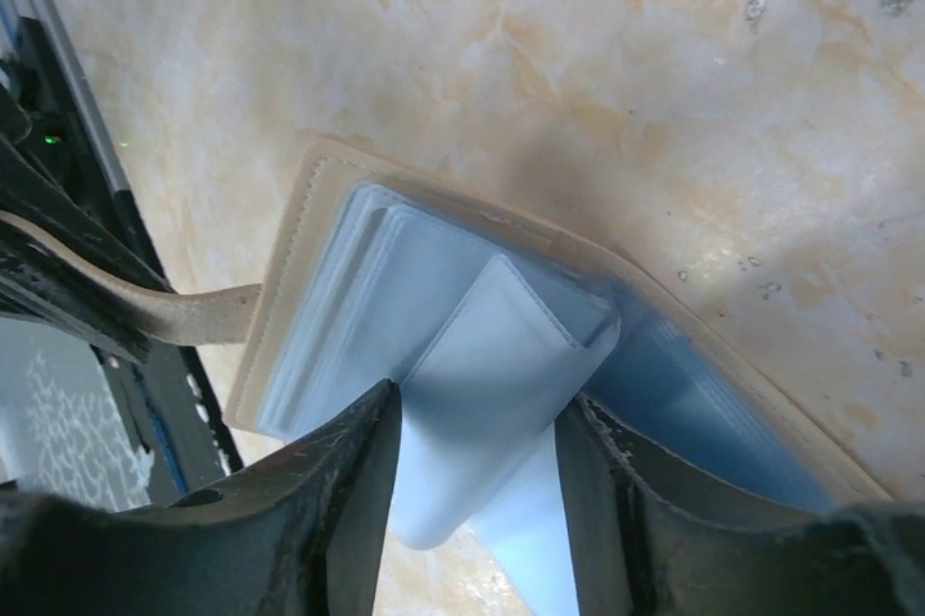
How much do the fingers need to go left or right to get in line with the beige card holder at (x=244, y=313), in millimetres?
left by 56 mm
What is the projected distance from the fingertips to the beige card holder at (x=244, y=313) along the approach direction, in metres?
0.006 m
